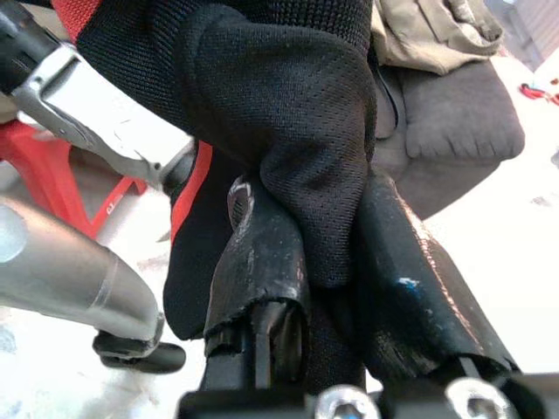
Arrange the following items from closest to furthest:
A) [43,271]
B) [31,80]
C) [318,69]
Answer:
[318,69]
[31,80]
[43,271]

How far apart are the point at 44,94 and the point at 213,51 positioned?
21.0cm

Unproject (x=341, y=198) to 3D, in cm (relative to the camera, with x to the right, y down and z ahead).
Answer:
(1.1, -0.1, 6.5)

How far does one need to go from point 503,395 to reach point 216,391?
0.056 m

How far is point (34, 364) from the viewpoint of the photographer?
0.782 meters

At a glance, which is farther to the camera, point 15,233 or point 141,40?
point 15,233

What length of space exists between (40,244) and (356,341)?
0.335 metres

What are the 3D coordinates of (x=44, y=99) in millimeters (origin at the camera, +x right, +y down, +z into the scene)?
(-148, -67, 225)

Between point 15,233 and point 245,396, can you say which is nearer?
point 245,396

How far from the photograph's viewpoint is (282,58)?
63mm

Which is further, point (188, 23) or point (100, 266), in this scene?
point (100, 266)

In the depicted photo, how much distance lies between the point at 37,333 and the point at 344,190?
3.229 ft

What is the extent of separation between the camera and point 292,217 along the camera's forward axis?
0.065 meters

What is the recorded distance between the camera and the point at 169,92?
8.0 cm

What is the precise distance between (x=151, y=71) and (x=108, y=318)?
405 millimetres

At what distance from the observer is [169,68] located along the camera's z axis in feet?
0.251

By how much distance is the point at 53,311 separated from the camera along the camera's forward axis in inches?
14.10

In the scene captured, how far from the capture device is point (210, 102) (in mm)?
73

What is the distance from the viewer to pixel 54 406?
0.737m

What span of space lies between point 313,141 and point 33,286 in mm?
353

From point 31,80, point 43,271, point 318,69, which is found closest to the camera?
point 318,69

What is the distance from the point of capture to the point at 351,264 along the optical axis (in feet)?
0.218

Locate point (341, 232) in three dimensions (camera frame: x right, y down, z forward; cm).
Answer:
(1.1, 0.5, 6.5)
